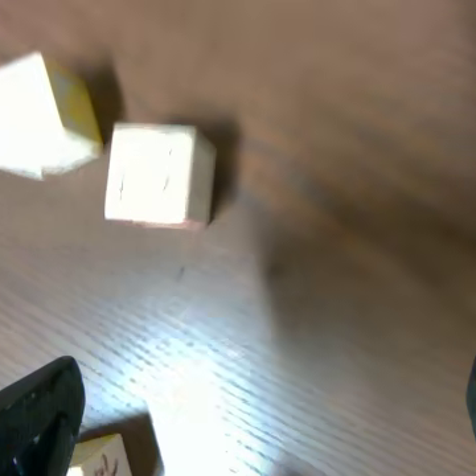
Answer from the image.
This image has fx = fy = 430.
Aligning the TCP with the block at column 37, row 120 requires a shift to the left.
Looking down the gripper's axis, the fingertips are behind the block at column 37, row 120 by 83 millimeters.
